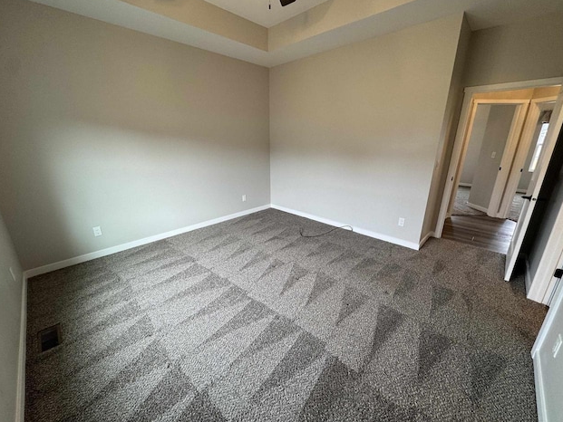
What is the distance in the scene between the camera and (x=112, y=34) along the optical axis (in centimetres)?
239

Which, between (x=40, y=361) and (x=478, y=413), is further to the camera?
(x=40, y=361)

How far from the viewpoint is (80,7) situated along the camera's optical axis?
2065 millimetres

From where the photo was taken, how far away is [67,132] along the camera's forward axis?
231 centimetres

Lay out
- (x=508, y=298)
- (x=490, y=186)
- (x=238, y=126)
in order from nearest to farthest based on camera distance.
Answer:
(x=508, y=298)
(x=238, y=126)
(x=490, y=186)

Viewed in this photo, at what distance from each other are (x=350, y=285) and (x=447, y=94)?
7.49 ft

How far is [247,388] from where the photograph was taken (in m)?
1.32

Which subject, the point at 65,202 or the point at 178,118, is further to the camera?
the point at 178,118

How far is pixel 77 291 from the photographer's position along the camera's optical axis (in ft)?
6.98

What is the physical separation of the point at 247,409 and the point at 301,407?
30cm

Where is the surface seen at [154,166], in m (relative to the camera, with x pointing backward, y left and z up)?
(-2.96, 1.70, 0.60)

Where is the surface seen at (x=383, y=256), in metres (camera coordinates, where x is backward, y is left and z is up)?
(-2.79, -1.27, -0.57)

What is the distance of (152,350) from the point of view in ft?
5.09

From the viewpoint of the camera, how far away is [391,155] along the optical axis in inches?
116

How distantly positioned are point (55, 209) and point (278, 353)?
107 inches

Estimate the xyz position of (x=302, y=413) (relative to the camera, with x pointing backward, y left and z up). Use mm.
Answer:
(-1200, -109, -1076)

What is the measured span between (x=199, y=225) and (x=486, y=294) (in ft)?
11.9

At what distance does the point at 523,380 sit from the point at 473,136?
8.41m

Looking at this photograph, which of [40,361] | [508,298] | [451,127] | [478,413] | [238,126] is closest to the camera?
[478,413]

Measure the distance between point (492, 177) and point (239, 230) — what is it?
195 inches

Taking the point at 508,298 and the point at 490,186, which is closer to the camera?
the point at 508,298

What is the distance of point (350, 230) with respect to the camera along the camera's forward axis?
3.56 m

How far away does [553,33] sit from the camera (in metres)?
2.18
